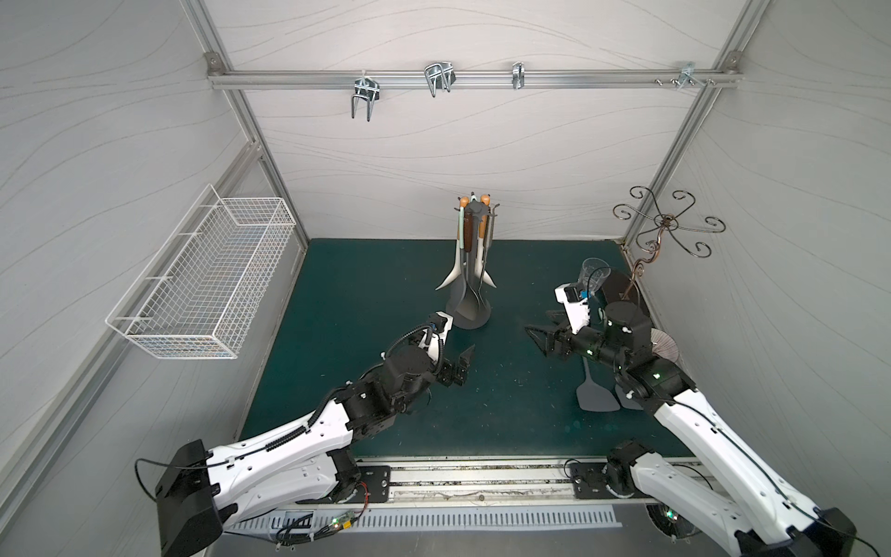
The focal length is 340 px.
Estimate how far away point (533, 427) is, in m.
0.832
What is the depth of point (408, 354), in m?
0.559
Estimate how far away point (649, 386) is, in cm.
51.8
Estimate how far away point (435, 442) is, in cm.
81.4
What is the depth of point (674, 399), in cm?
50.4
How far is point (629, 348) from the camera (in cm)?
55.0
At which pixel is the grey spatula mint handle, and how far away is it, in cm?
(592, 397), 85.2 cm
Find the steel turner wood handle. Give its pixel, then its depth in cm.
(472, 210), 73.7 cm
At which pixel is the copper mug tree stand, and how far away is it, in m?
(654, 234), 0.863 m
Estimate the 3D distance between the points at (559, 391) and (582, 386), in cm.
6.1
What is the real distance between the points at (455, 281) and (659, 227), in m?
0.534
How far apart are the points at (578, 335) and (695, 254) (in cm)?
36.3
